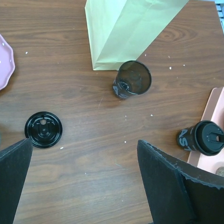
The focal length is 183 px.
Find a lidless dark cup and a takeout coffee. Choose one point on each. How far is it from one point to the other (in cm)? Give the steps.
Lidless dark cup: pixel (133, 79), depth ≈ 51.7 cm
Takeout coffee: pixel (203, 136), depth ≈ 44.1 cm
Difference in the image plane ≈ 21.8 cm
Depth difference = 51.7 - 44.1 = 7.6 cm
Straight-line distance = √(difference in the image plane² + depth difference²) = √(21.8² + 7.6²) = 23.1 cm
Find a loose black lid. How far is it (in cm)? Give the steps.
Location: (43, 129)
Edges: (30, 116), (56, 142)
Span in the image = √((56 - 30)² + (142 - 116)²) = 37 px
True span ≈ 8.9 cm
Distance from the camera = focal length · true span / span in the image = 183 · 8.9 / 37 = 44.0 cm
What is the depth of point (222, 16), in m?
0.714
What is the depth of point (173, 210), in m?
0.085
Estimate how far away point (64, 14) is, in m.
0.541
